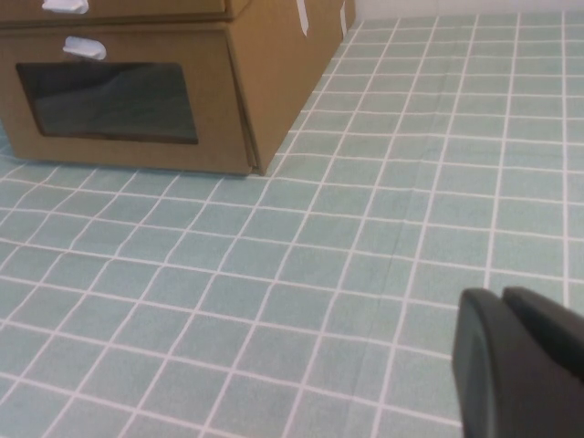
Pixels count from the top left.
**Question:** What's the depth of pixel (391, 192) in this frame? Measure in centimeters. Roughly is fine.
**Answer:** That's 47 centimeters.

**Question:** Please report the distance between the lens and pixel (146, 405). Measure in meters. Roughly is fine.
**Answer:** 0.35 meters.

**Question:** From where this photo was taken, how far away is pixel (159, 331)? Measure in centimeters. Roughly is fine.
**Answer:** About 40 centimeters.

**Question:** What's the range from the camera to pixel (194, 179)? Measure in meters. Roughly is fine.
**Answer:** It's roughly 0.54 meters from the lens.

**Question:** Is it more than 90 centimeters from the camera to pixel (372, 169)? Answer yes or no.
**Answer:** No

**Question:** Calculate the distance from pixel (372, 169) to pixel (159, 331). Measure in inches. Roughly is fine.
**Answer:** It comes to 9 inches.

